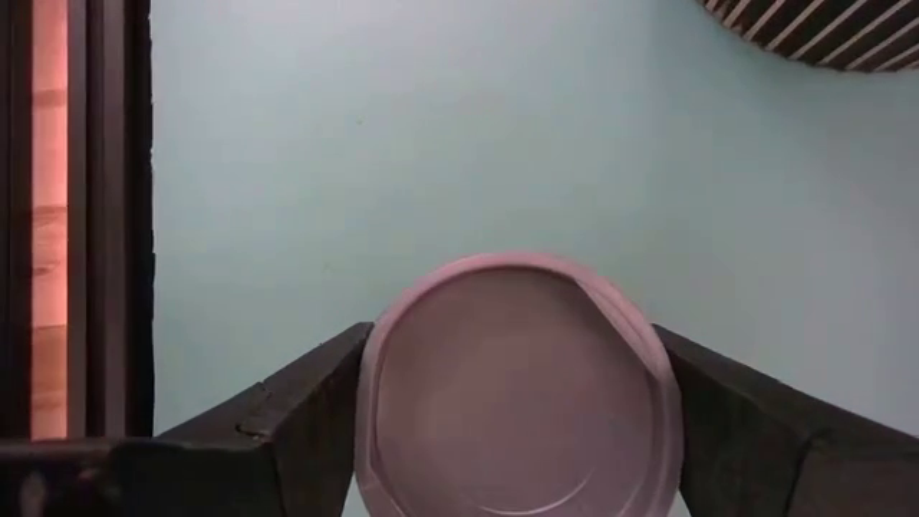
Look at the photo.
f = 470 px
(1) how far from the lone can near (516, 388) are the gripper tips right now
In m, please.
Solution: 0.021
